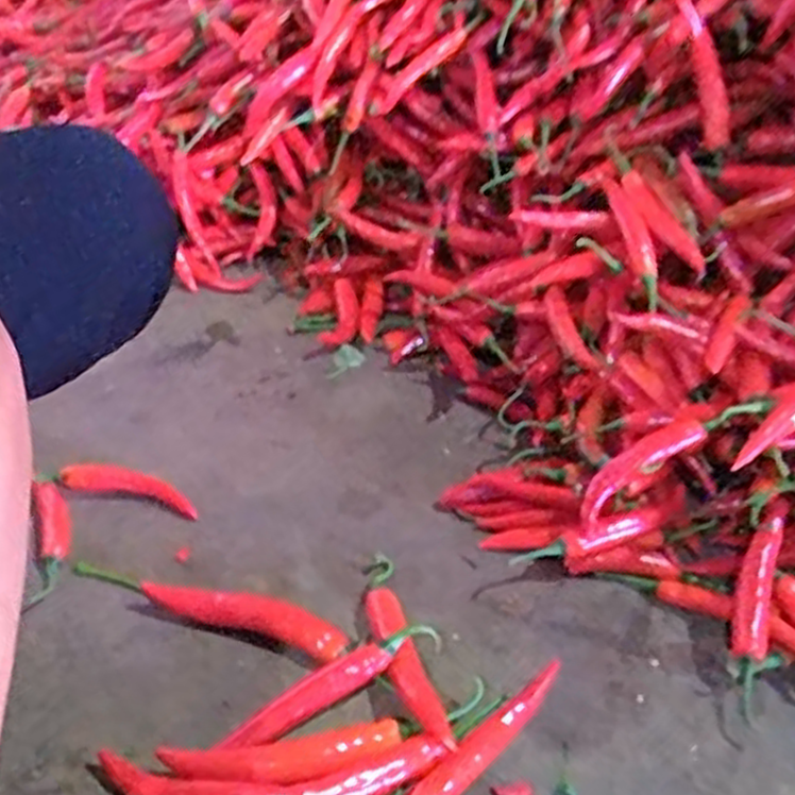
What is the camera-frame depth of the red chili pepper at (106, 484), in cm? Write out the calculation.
Edge pixels: (36, 478), (198, 517)
Physical size across the line of sight ≈ 12.7 cm
Size in the image = sqrt((198 - 36)^2 + (517 - 478)^2) = 167 px
Focal length ≈ 850 px
Depth = focal length * physical size / size in the image = 850 * 12.7 / 167 = 64.6 cm
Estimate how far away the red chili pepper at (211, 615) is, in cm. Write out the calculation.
Edge pixels: (76, 563), (346, 650)
Physical size across the line of sight ≈ 18.7 cm
Size in the image = sqrt((346 - 76)^2 + (650 - 563)^2) = 284 px
Depth = focal length * physical size / size in the image = 850 * 18.7 / 284 = 56.0 cm
